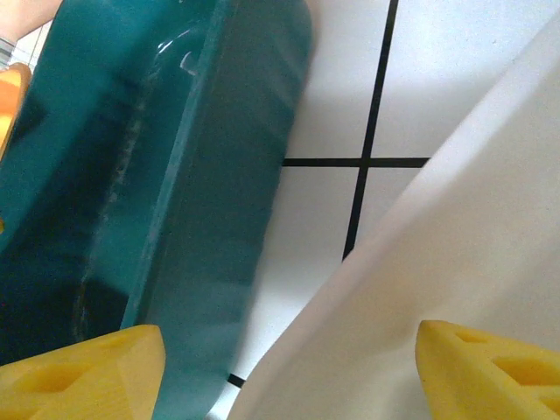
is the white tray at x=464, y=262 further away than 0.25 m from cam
Nope
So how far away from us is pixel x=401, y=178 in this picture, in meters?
The camera is 0.128 m from pixel x=401, y=178.
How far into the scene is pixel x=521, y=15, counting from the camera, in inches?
About 4.7 in.
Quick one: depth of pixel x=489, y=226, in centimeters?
Looks like 10.4 cm.
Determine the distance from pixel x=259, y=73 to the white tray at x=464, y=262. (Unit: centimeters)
It comes to 9.7 cm.
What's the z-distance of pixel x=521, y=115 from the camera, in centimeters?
The camera is 10.5 cm from pixel x=521, y=115.
